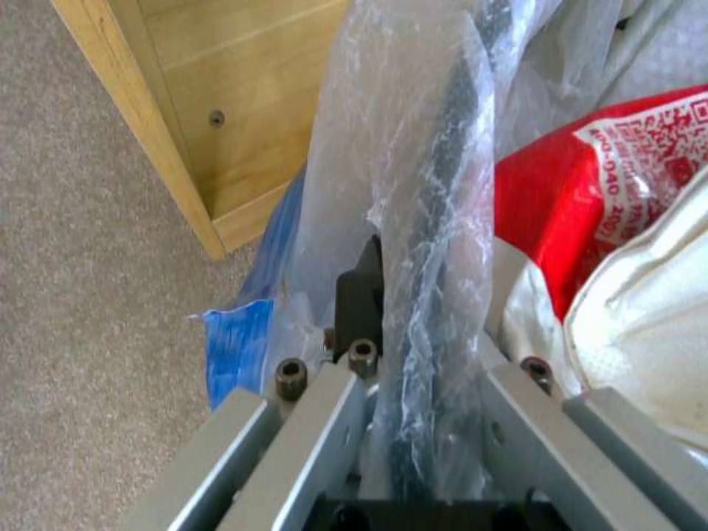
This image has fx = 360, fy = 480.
Operator: Point 255,185 or point 90,145, which one's closer?
Robot: point 255,185
Operator: distance from camera to point 56,236? In cm, please.
Robot: 36.6cm
Operator: How much distance separates the camera from point 292,63? In cm, please.
Robot: 37.3cm
Operator: Camera-to-point 173,175 range? In cm, please.
Robot: 22.9cm
Operator: Tell me the distance between the camera and point 141,442. In cm, please.
Robot: 35.1cm
Operator: depth of point 209,63
In cm, please.
Robot: 35.0cm
